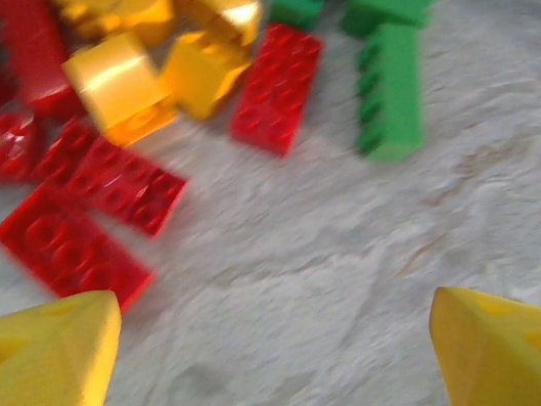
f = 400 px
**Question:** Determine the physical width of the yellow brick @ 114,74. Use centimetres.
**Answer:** 3.5

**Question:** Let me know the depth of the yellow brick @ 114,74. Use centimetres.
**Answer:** 18.1

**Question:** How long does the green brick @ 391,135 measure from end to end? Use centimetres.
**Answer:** 7.0

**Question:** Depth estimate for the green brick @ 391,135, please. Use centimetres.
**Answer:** 18.7

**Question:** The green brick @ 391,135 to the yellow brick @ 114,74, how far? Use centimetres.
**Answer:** 13.0

